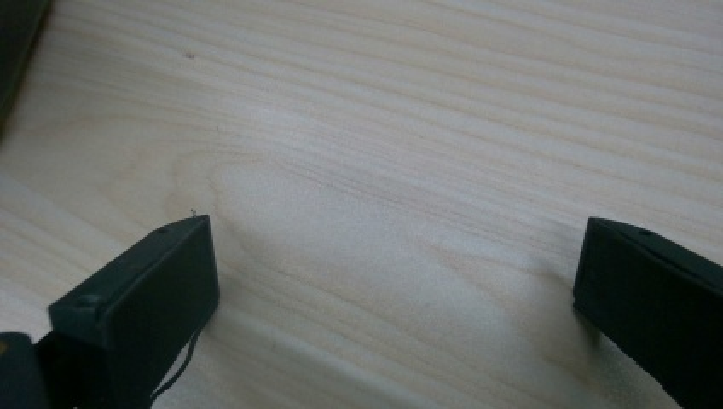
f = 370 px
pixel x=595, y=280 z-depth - 7.8cm
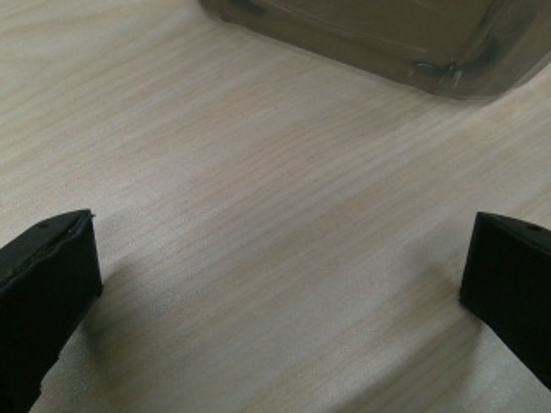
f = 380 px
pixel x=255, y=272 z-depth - 10.2cm
